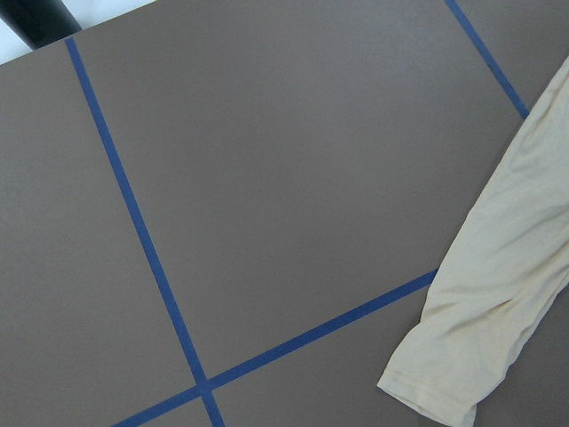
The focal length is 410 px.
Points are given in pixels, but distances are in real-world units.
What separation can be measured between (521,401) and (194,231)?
33.0cm

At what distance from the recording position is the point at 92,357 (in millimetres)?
373

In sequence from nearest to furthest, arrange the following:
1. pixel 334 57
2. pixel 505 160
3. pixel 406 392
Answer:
pixel 406 392 → pixel 505 160 → pixel 334 57

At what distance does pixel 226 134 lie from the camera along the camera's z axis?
42.0 centimetres

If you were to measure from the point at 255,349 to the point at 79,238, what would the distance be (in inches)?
7.83

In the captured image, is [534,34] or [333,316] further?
[534,34]

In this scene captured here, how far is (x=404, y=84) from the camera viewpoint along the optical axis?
43.0cm

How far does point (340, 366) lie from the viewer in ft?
1.21

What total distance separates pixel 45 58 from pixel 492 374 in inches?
21.22

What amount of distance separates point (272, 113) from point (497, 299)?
278mm

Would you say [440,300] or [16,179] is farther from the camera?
[16,179]

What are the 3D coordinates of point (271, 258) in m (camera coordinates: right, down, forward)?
(-0.013, 0.040, 0.391)

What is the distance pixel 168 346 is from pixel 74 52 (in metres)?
0.33

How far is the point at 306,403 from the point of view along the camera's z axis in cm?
36.1

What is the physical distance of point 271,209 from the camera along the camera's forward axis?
1.319ft

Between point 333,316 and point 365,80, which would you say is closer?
point 333,316

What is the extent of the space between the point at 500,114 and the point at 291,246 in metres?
0.25

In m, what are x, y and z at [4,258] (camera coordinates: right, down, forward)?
(-0.268, 0.041, 0.395)

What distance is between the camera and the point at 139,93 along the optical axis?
43.2 centimetres

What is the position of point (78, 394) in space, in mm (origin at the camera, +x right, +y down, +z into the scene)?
(-183, 159, 366)

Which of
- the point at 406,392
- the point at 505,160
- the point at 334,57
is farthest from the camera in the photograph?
the point at 334,57

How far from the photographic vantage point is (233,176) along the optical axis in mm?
410

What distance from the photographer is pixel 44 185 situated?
1.348 feet
